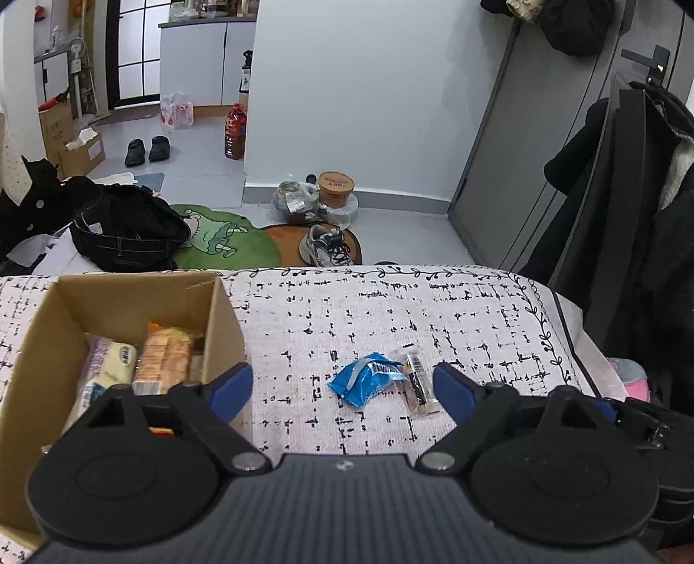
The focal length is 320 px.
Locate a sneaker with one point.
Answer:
(325, 247)

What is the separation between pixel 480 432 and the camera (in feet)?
0.225

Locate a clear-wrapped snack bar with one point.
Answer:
(417, 382)

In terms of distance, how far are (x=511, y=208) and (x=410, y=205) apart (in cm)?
47.5

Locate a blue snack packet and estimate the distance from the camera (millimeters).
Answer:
(368, 383), 246 millimeters

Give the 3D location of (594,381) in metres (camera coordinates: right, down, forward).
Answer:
(0.291, 0.106, 0.281)

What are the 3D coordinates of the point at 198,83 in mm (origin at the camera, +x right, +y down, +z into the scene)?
(-1017, -1441, 1751)

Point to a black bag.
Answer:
(126, 234)

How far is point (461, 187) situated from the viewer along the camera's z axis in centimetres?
133.6

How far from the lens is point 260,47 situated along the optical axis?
834mm

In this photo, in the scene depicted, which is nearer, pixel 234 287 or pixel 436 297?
pixel 234 287

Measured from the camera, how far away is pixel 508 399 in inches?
3.29

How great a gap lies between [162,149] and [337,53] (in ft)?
3.482

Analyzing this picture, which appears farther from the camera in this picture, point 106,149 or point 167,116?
point 167,116

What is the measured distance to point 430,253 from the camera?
1.239 meters

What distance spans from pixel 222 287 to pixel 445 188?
135.3cm

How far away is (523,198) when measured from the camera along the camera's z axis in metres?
0.962

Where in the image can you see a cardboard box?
(219, 304)

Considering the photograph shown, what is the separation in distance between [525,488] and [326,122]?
123.2 centimetres

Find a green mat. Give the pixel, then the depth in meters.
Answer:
(217,243), 1.041 meters

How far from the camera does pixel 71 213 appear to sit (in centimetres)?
87.2

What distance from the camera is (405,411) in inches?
10.06

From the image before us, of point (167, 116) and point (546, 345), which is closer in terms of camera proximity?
point (546, 345)
